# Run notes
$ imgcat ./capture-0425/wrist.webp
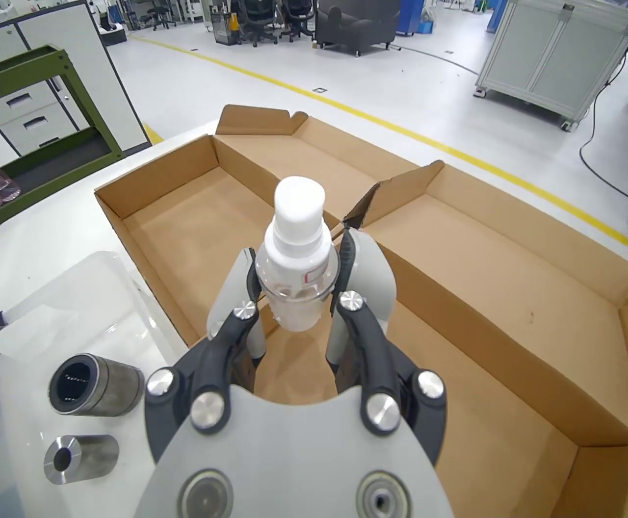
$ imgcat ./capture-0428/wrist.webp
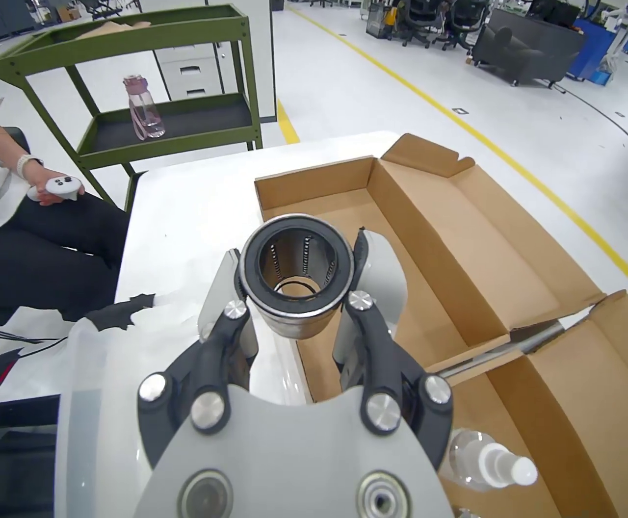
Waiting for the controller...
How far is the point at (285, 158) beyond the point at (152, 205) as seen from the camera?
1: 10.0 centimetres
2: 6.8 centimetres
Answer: 2
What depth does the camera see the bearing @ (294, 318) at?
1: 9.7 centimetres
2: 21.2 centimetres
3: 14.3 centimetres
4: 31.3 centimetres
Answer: 1
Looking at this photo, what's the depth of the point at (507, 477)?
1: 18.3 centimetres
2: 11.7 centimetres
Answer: 2
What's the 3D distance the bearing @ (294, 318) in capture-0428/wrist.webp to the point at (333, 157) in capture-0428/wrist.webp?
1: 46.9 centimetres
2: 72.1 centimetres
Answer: 1
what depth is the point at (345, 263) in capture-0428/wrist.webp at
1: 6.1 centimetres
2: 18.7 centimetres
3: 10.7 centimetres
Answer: 3
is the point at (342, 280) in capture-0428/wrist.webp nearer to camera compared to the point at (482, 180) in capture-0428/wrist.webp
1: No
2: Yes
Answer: 2
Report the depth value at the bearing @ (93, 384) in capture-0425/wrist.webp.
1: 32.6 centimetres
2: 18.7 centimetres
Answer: 2
